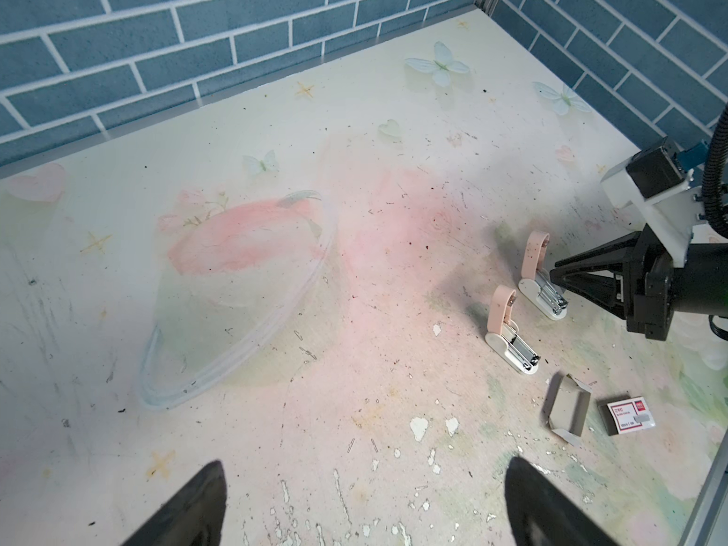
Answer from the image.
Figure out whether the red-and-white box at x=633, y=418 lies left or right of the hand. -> Right
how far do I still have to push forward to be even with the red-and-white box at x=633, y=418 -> Approx. 0.187 meters
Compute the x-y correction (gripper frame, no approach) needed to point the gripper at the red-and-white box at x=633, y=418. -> 0.301 meters right, then 0.187 meters down
